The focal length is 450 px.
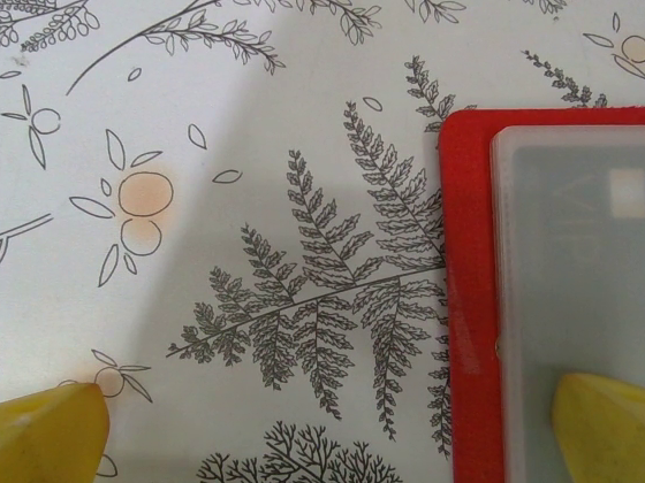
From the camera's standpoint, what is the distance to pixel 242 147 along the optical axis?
10.6 cm

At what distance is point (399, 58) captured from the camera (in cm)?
11.0

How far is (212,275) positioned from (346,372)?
3.8cm

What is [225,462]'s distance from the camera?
0.324ft

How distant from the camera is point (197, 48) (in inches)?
4.28

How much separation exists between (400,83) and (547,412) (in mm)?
84

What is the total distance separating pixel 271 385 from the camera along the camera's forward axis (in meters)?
0.101

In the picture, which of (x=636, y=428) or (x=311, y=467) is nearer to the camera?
(x=636, y=428)

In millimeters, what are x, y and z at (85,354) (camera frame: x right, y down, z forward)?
(-54, 26, 101)

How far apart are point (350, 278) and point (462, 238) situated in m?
0.027

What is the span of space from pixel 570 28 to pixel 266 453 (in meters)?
0.126

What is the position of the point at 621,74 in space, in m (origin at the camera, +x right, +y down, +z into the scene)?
(0.074, -0.042, 0.110)

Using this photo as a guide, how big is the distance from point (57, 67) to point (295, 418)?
0.101 metres

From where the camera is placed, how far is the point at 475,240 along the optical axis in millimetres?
102

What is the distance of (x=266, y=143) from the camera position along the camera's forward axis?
107 mm

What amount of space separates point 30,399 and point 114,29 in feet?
0.282

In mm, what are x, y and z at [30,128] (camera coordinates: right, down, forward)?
(-70, -27, 106)

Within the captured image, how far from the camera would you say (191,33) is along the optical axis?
0.358 feet

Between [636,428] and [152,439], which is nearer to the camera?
[636,428]

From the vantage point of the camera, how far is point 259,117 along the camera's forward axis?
0.352ft
